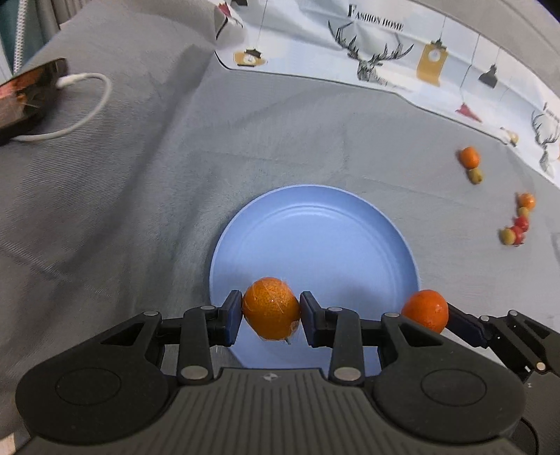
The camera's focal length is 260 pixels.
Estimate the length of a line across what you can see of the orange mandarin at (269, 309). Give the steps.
Real size ~ 2.9 cm
Edge pixels: (248, 323), (293, 295)
Size in the image = sqrt((293 - 248)**2 + (323 - 295)**2) = 53 px
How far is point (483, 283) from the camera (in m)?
0.254
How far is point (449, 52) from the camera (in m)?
0.358
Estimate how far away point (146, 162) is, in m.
0.234
